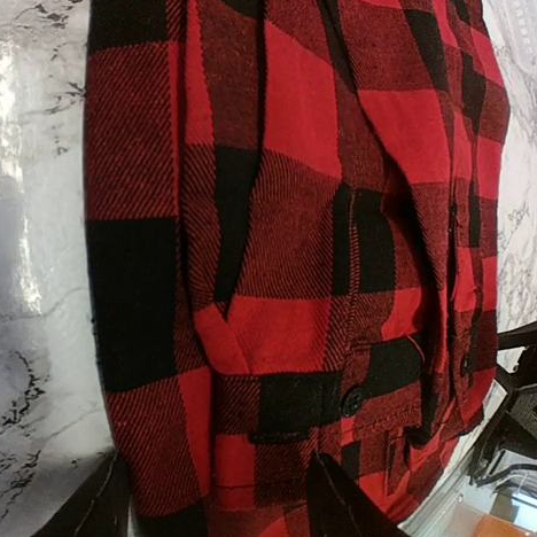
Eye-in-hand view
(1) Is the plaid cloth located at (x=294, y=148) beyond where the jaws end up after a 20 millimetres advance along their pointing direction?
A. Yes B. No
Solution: A
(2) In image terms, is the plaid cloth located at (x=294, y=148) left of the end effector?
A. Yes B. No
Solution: B
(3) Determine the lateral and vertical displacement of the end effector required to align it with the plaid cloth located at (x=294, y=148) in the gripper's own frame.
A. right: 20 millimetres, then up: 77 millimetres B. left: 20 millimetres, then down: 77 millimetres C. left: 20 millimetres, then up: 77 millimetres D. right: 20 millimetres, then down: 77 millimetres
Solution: A
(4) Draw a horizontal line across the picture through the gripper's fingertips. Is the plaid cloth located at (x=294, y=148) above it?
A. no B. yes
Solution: B
